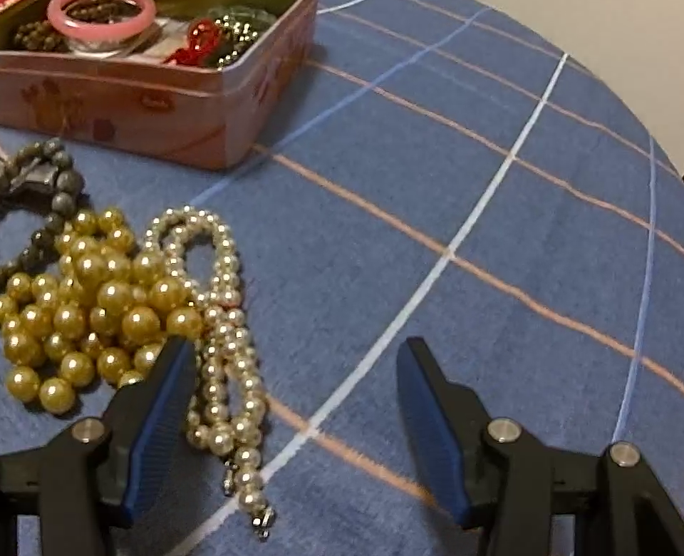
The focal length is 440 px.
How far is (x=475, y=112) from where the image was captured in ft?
0.803

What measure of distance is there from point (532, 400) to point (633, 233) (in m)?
0.124

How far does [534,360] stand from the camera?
14.8 cm

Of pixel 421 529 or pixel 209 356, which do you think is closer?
pixel 421 529

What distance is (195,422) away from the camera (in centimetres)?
11.4

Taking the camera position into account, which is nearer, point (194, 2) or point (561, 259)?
point (561, 259)

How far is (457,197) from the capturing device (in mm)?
196

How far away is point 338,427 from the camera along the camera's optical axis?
0.126m

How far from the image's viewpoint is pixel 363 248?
170 millimetres

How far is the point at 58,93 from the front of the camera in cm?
16.0

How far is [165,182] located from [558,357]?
0.175 meters

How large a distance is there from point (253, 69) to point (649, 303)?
207 mm

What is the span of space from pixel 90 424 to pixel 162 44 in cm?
26.4

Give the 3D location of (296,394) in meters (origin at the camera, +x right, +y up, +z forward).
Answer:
(-0.013, -0.036, 0.131)

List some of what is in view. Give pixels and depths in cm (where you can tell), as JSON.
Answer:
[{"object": "pink tin box", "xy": [133, 106], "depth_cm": 16.0}, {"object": "white pearl string", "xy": [219, 320]}]

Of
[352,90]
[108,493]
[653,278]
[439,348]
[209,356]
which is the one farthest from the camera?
[352,90]

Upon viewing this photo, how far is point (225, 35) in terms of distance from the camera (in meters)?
0.208

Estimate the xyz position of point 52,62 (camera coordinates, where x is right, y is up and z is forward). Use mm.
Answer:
(-129, 96, 147)
